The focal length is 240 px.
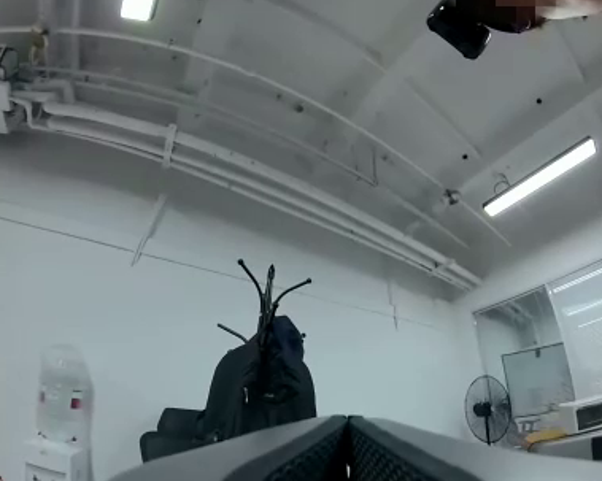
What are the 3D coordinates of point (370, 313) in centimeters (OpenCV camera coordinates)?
(73.7, 76.3, 237.5)

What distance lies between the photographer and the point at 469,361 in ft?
8.305

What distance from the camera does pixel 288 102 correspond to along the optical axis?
2453 millimetres

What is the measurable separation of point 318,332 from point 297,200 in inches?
45.46

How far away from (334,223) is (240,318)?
1196 mm

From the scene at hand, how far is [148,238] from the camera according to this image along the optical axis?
1805 mm

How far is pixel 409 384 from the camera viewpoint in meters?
2.019

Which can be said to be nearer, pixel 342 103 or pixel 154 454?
pixel 154 454

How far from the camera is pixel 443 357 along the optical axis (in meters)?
2.465

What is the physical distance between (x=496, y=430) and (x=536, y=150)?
11.076 ft

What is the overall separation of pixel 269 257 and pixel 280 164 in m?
1.163

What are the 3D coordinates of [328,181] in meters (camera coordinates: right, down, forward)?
(0.319, -0.728, 2.989)

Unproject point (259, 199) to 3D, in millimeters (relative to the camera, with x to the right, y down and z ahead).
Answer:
(-341, -344, 2045)

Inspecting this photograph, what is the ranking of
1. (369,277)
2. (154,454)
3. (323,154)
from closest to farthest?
(154,454), (323,154), (369,277)

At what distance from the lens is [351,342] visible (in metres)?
2.064

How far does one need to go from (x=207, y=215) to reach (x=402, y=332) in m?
2.370

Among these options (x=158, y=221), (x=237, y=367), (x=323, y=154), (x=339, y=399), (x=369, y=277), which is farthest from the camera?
(x=369, y=277)

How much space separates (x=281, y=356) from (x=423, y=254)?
7.988ft

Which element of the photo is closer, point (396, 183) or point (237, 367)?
point (237, 367)

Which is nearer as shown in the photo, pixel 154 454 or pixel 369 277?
pixel 154 454

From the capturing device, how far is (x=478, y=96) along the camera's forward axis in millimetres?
1987

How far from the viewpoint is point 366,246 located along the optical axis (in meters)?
2.951

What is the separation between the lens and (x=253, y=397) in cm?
52.4
